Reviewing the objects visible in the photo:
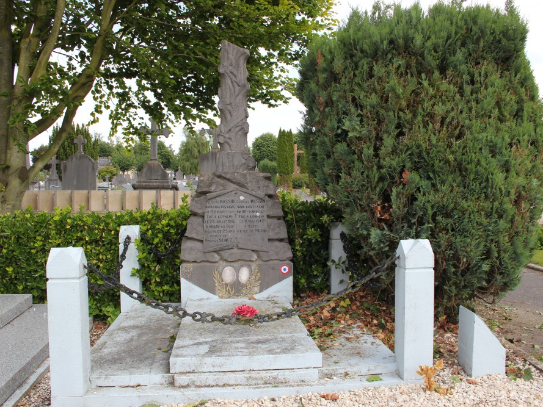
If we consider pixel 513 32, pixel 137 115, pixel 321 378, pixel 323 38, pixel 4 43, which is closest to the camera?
pixel 321 378

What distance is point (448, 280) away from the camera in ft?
12.7

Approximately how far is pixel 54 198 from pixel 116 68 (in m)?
5.13

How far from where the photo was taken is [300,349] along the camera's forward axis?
3127mm

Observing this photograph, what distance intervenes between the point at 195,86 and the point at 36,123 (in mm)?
3922

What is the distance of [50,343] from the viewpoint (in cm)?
282

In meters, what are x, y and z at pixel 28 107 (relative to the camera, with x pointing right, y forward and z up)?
(-4.09, 6.92, 1.62)

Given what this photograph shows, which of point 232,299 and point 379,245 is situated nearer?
point 379,245

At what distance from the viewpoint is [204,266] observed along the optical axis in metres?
4.58

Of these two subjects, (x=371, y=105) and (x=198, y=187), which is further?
(x=198, y=187)

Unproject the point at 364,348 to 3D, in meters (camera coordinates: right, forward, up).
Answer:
(0.81, 3.55, -1.26)

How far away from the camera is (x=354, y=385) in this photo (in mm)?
2989

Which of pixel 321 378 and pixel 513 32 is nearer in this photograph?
pixel 321 378

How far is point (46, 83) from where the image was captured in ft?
22.3

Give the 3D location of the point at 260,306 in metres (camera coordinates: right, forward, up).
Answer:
(-0.11, 4.27, -1.07)

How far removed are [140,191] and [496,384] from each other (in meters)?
11.5

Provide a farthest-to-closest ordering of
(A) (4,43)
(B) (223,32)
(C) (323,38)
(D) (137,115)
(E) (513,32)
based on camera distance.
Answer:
(D) (137,115), (B) (223,32), (A) (4,43), (C) (323,38), (E) (513,32)

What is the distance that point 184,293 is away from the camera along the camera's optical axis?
457cm

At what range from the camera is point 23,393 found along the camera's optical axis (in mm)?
3233

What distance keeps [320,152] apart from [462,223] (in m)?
1.49

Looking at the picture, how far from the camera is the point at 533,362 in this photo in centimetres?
349

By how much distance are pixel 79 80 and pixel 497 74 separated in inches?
283

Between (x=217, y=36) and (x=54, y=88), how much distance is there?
3504 mm
